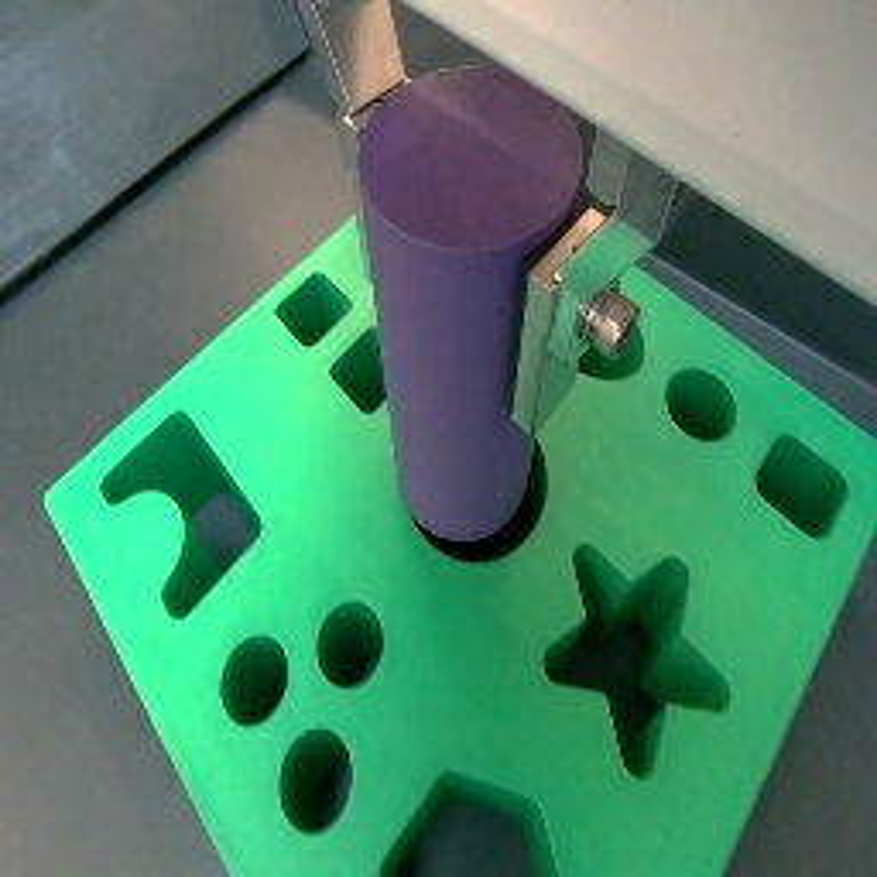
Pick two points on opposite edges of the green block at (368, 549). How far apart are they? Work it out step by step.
Physical size ≈ 27.5 cm
Edges: (70, 549), (865, 549)
Size in pixels = 865 − 70 = 795 px
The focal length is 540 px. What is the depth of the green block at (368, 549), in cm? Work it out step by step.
Distance = focal length × physical size / size in pixels = 540 × 27.5 / 795 = 18.7 cm
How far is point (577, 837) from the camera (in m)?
0.146
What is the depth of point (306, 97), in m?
0.390
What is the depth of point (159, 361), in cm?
29.0
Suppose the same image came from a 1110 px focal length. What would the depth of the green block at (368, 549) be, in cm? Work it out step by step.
Distance = focal length × physical size / size in pixels = 1110 × 27.5 / 795 = 38.4 cm
